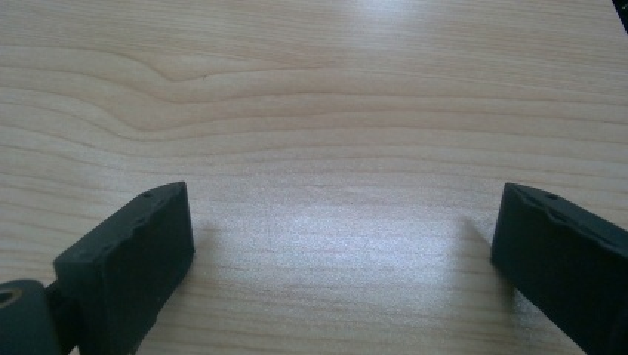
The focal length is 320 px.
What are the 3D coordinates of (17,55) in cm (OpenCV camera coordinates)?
(-12.7, -5.2, 13.7)

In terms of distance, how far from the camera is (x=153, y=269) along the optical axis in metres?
0.071

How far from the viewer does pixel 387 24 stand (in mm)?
147

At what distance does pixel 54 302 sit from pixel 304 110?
9.7 centimetres

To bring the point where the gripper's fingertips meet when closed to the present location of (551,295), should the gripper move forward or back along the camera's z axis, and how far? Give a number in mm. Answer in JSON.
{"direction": "back", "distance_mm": 41}

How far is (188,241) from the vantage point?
0.089 m

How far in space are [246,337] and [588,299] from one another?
85 mm

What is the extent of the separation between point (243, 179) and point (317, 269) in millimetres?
41

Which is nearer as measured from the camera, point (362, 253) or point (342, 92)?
point (362, 253)

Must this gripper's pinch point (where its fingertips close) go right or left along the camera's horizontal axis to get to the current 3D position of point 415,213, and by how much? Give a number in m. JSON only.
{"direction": "right", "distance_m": 0.027}

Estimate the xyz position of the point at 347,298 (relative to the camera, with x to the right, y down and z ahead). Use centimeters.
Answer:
(1.1, 3.8, 10.1)

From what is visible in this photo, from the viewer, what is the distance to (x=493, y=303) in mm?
101

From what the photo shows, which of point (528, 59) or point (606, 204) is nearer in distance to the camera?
point (606, 204)

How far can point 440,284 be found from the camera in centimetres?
10.3

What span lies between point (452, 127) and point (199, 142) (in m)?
0.098

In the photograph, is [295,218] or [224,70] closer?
[295,218]

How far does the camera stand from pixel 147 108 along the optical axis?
128mm

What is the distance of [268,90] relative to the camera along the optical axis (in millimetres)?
132

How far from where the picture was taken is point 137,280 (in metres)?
0.065

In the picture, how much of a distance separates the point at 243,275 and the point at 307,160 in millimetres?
46

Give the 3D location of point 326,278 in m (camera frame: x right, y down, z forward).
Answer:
(0.004, 0.033, 0.103)

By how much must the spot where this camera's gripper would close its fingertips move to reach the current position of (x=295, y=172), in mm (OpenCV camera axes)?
(-15, -8, 6)

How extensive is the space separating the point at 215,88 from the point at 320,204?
0.066 meters

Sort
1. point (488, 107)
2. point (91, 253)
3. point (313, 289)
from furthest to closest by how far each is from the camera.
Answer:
point (488, 107) → point (313, 289) → point (91, 253)

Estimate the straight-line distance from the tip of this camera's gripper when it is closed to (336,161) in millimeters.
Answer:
14

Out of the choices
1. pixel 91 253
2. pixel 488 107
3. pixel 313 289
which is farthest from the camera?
pixel 488 107

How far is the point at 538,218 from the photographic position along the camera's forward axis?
72mm
